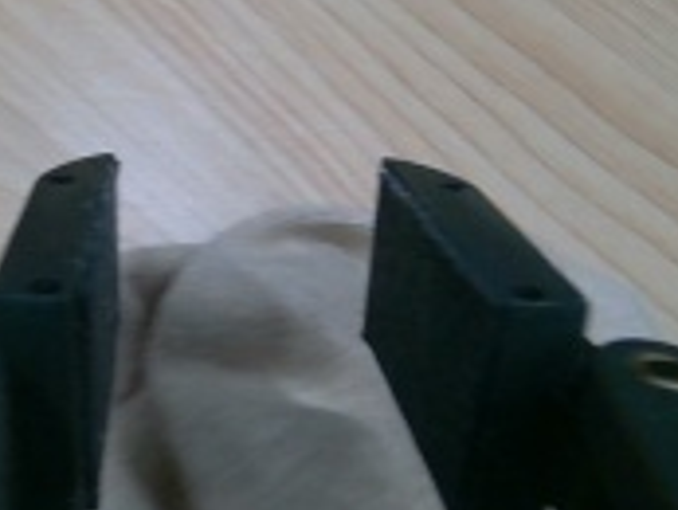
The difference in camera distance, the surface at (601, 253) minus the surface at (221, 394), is 60mm.
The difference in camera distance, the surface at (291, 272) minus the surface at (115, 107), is -26mm.
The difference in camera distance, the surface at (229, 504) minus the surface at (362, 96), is -53mm.
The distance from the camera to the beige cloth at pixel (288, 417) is 111mm.
